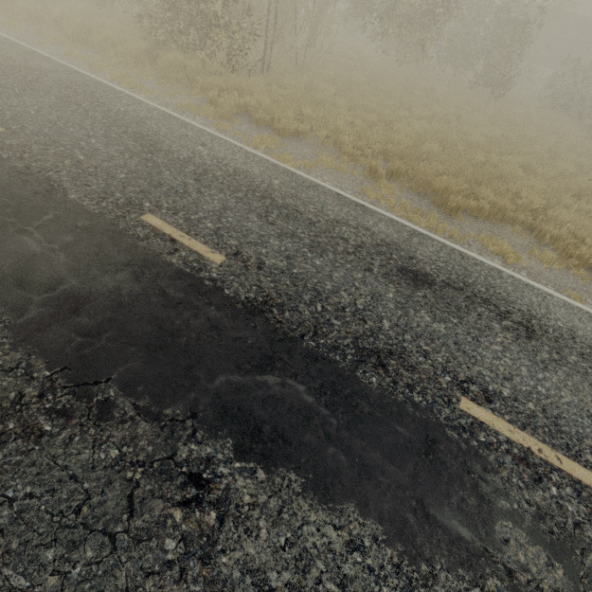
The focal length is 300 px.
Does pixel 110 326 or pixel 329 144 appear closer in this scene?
pixel 110 326

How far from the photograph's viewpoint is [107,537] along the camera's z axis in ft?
7.19

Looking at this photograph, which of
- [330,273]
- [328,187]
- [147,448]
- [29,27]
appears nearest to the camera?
[147,448]

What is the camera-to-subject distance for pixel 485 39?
19282 mm

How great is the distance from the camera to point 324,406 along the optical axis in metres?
3.13

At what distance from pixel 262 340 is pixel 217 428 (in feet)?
3.52

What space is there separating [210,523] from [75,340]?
2211 millimetres

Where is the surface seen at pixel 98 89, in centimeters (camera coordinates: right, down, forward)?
(-506, -528, 776)

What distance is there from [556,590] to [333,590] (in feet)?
6.17

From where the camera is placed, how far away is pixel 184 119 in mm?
7651

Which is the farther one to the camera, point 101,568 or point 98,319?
point 98,319

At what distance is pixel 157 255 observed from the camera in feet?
13.5

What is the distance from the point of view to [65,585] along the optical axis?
6.58 feet

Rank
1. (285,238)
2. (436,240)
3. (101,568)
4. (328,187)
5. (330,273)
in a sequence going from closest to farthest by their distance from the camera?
1. (101,568)
2. (330,273)
3. (285,238)
4. (436,240)
5. (328,187)

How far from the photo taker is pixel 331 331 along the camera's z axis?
3.82 metres

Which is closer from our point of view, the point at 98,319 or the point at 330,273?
the point at 98,319

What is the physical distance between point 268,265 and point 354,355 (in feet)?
5.83

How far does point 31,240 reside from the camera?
386cm

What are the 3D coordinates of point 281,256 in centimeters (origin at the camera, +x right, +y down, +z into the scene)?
(-22, -61, 463)

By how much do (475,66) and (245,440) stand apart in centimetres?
3468

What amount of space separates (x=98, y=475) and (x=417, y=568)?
8.71 feet

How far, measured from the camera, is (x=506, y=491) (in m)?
2.92
